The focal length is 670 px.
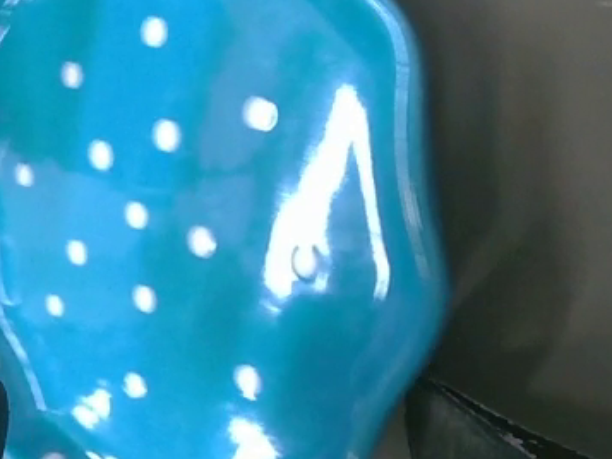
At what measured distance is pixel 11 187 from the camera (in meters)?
0.22

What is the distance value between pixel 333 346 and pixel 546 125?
6.2cm

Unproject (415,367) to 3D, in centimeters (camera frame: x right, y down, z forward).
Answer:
(2.1, 2.7, 13.4)

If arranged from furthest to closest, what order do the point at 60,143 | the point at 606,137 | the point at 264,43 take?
the point at 60,143, the point at 264,43, the point at 606,137

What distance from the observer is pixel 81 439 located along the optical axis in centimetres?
21.1

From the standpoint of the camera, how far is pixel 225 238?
0.556ft

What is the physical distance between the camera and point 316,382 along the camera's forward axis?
0.16 metres

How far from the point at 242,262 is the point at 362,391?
0.145ft

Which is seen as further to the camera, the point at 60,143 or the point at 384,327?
the point at 60,143

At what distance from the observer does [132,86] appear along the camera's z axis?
18.5cm

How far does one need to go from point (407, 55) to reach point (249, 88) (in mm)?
48

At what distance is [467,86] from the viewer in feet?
0.47

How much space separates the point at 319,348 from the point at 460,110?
2.33 inches

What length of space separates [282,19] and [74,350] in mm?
124

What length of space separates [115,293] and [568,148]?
12.7cm

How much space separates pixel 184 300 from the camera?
180mm

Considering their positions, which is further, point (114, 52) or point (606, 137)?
point (114, 52)

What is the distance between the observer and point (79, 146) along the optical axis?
7.90 inches

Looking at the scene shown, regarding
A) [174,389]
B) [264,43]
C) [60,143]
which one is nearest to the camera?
[264,43]

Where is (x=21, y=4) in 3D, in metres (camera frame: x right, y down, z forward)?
(-0.088, -0.070, 0.205)

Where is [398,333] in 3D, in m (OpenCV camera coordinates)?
(0.018, 0.021, 0.137)

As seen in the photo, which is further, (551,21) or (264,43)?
(264,43)

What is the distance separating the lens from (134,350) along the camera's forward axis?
19.4cm
